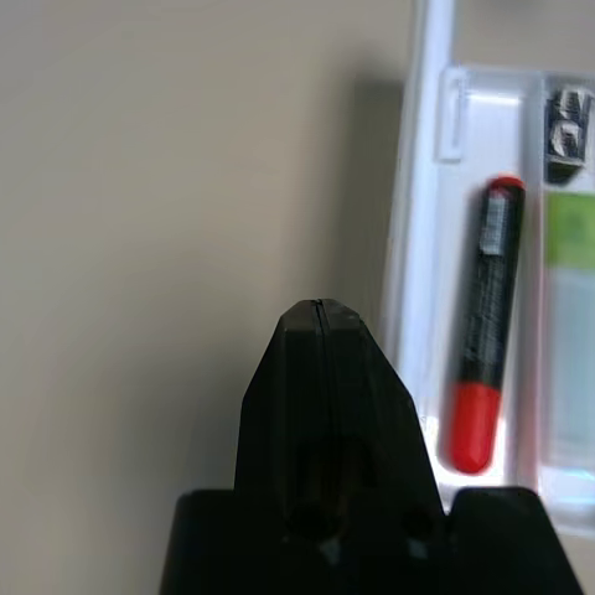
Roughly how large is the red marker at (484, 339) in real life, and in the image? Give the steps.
Real size ≈ 12.5 cm
Edge pixels: (469, 473), (504, 176)
Size in the image = √((504 − 469)² + (473 − 176)²) = 299 px
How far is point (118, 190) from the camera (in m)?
0.231
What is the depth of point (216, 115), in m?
0.243
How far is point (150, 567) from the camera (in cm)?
18.2
